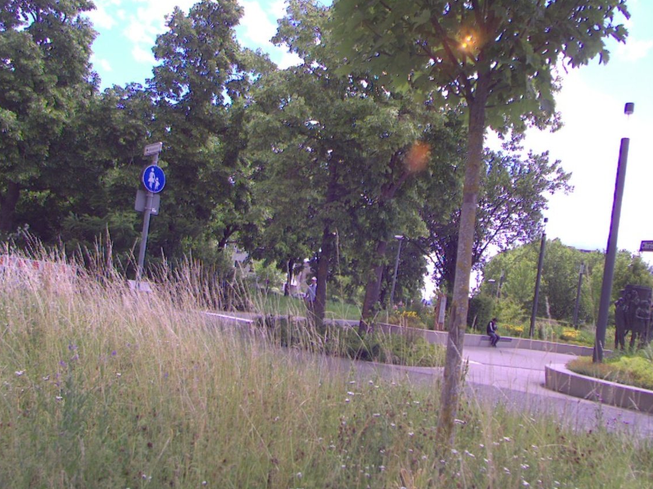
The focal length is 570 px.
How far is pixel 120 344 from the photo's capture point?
5.31 m

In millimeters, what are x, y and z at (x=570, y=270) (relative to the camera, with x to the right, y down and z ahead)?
(31906, 3302, 73831)

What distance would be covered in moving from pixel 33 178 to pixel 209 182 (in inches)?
235

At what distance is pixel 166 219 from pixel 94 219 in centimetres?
238

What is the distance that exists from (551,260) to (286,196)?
6874 cm

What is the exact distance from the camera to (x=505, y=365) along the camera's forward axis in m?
18.9

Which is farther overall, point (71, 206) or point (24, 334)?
point (71, 206)

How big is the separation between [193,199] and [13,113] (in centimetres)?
647

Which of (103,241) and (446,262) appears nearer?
(103,241)

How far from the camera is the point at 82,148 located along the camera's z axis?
2055 centimetres

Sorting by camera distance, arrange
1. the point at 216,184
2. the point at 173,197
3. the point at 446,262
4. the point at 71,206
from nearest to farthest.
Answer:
the point at 173,197
the point at 216,184
the point at 71,206
the point at 446,262

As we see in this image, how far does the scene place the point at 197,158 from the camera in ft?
68.1

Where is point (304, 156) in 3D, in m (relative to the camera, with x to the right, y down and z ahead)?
(-0.56, -2.18, 15.03)

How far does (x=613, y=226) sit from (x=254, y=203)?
42.4ft

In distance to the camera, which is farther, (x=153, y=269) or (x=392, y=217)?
(x=153, y=269)

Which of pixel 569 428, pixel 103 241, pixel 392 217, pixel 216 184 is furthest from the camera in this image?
pixel 216 184

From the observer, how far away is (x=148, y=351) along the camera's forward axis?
16.0ft

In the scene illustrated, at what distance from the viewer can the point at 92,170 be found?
2084 cm

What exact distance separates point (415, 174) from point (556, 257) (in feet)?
212

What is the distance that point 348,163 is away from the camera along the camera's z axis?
14.3m

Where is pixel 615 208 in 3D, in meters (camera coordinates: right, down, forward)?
(6.47, -0.75, 12.71)

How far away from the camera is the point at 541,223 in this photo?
27928mm

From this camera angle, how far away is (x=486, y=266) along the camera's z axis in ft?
110
